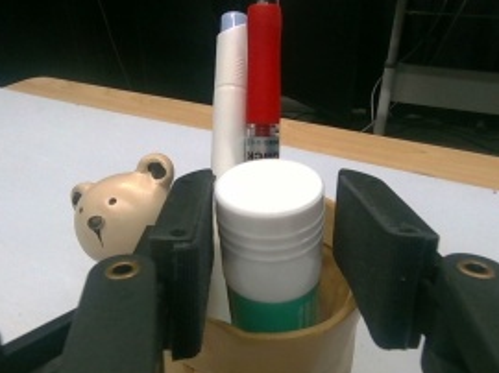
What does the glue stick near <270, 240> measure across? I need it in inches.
0.8 inches

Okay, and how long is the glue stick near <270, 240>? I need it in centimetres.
3.6 centimetres

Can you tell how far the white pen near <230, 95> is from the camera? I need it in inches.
5.1 inches

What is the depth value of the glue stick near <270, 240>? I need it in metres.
0.074 metres

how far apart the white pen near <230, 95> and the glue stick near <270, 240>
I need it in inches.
2.7 inches

